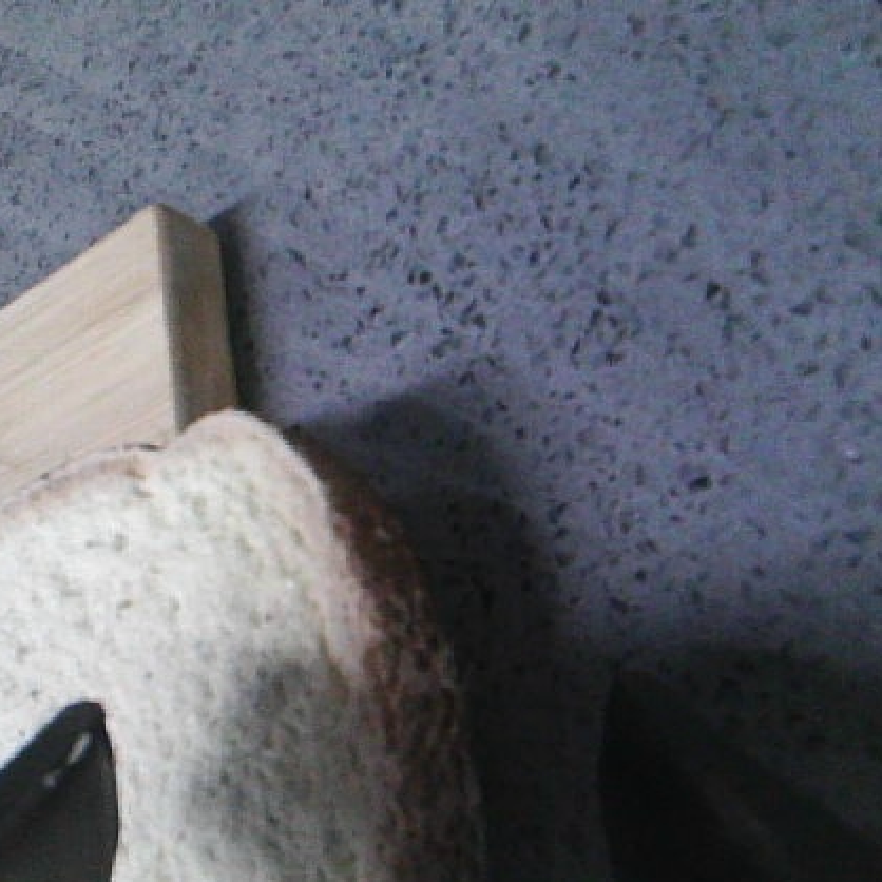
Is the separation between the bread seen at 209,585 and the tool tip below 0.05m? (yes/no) yes
